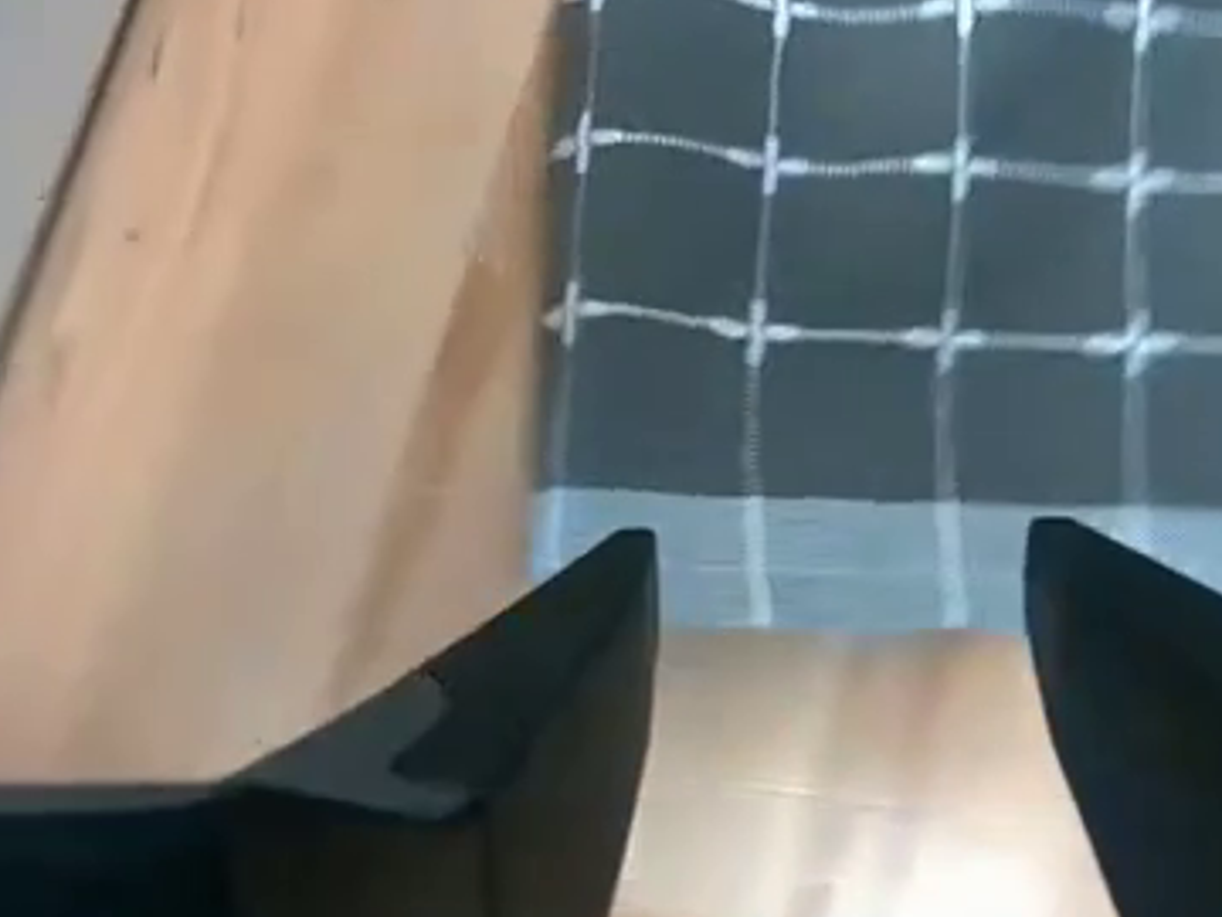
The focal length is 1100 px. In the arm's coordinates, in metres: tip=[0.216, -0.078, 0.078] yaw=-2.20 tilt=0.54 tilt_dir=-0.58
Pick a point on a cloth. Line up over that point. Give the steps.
Cloth: at (1199, 123)
Going straight down, the gripper lands at: (831, 586)
Gap right in the picture: about 0.070 m
Gap up in the picture: about 0.086 m
Picture right, in the arm's axes = (cos(yaw), sin(yaw)) = (cos(-2.20), sin(-2.20)) = (-0.589, -0.808)
Picture up, in the arm's axes = (-sin(yaw), cos(yaw)) = (0.808, -0.589)
Move = gap right * picture right + gap up * picture up = 0.070 * (-0.589, -0.808) + 0.086 * (0.808, -0.589) = (0.028, -0.107) m
New position = tip + move = (0.216, -0.078) + (0.028, -0.107) = (0.244, -0.185) m
Distance to move = sqrt(0.028^2 + (-0.107)^2) = 0.111 m
Lined up before the move (within 0.02 m)? 0.111 >= 0.02, so no
